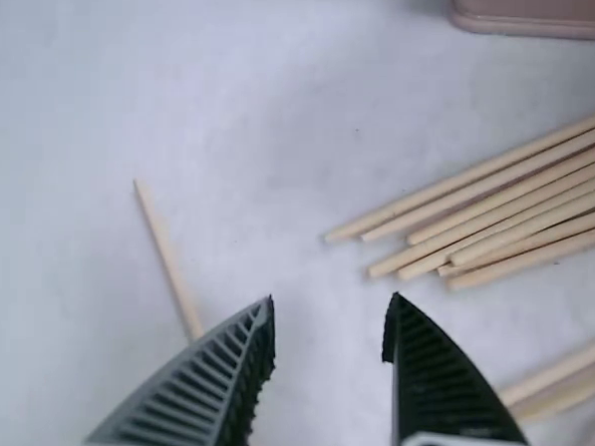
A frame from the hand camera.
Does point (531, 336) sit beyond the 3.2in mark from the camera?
yes
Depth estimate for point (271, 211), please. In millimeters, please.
about 212mm
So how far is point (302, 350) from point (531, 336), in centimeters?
about 8.5cm
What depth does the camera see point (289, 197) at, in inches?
about 8.3in
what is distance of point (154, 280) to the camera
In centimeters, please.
about 21.4cm
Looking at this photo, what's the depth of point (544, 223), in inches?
about 6.8in
